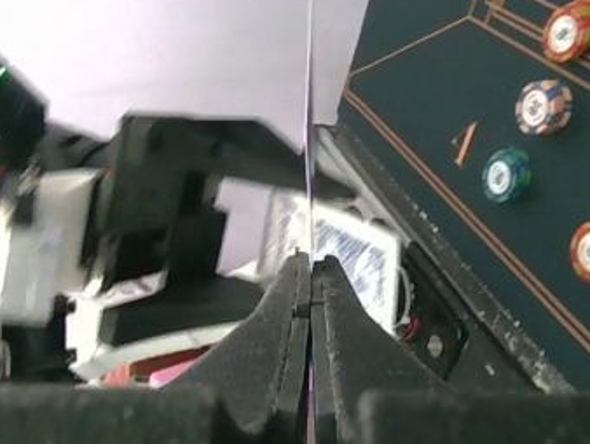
Please determine whether the spot at [566, 277] is closer to the camera than the spot at [454, 182]. Answer: Yes.
Please compare the spot at [285, 28] and the spot at [281, 142] and say which is nearer to the camera. Answer: The spot at [281, 142].
Guess how far the spot at [292, 287] is from the lens. (Unit: mm) Don't use digits. Answer: One hundred twenty-two millimetres.
Could you tell me how far apart the spot at [245, 180] and the spot at [140, 123] really are in mm? Don't use digits. Answer: Sixty-two millimetres.
What is the distance between the camera and the spot at [245, 180] in mm? Don't use digits. Answer: Three hundred fifty-two millimetres.
What's the distance between the spot at [281, 142] and the spot at [454, 182] in mm? Don't use digits. Answer: Two hundred ninety millimetres.
What's the z-distance of the spot at [140, 123] from the camera in mm? Don't use digits. Answer: Three hundred eighteen millimetres.
